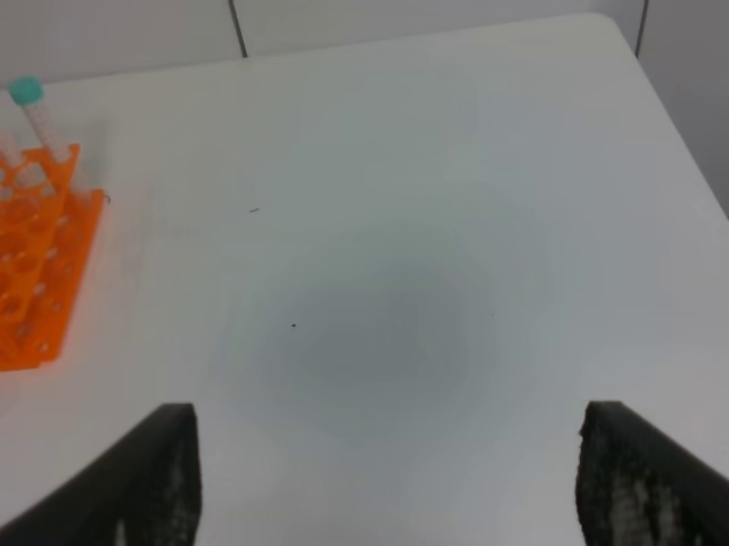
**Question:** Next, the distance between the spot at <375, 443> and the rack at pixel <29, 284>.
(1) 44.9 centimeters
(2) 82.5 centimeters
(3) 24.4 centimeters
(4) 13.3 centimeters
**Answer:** 3

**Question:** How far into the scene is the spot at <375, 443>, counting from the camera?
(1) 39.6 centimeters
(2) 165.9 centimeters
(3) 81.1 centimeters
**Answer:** 1

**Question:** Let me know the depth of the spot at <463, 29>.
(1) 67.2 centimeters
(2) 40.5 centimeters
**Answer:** 1

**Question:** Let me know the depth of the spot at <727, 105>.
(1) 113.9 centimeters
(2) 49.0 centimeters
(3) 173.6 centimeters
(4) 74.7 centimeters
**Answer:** 4

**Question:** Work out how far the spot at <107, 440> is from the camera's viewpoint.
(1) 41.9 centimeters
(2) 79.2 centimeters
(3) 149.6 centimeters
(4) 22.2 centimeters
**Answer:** 1

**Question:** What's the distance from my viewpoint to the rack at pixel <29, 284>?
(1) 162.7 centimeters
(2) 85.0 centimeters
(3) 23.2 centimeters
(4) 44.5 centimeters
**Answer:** 4

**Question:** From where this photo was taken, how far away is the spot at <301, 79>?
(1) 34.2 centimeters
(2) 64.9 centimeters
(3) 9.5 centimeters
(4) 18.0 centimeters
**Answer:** 2

